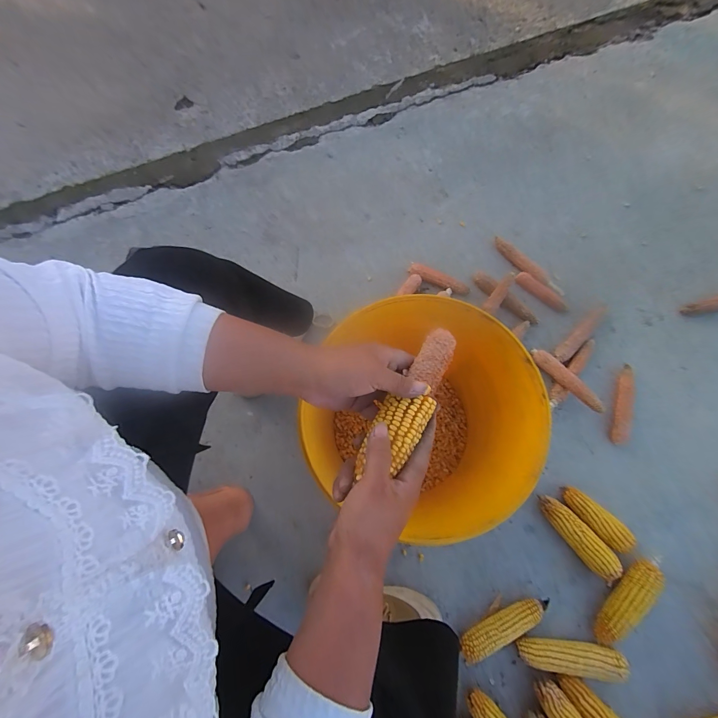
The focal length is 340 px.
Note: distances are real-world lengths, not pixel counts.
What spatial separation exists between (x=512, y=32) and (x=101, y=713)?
4.917ft

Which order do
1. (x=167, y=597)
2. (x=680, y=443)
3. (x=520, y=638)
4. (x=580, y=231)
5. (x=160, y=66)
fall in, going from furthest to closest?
(x=160, y=66)
(x=580, y=231)
(x=680, y=443)
(x=520, y=638)
(x=167, y=597)

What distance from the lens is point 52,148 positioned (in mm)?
936

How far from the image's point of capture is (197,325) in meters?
0.29

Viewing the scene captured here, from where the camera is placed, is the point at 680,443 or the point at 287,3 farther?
the point at 287,3

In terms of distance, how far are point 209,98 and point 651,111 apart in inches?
48.09

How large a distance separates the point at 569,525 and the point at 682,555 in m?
0.25

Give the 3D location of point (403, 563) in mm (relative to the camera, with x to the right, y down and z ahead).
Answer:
(86, 397, 667)

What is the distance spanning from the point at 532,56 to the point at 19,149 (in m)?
1.46

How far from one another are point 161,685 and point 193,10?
1.53 m

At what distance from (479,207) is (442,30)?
58.2 cm

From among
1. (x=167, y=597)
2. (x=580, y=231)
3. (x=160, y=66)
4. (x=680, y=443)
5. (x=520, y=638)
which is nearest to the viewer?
(x=167, y=597)

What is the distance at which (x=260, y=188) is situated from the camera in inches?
34.97

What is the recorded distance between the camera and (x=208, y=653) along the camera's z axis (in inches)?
8.12

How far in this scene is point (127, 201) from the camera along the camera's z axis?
0.89 metres

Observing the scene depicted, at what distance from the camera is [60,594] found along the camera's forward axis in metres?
0.17

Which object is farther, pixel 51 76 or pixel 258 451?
pixel 51 76

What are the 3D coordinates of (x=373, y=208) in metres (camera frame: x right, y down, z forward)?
(0.037, -0.380, 0.869)

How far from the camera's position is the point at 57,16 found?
105.4 cm

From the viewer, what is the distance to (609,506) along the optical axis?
0.67m

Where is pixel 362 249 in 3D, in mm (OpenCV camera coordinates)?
(9, -267, 841)

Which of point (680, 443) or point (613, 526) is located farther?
point (680, 443)

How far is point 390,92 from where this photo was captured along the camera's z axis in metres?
0.94
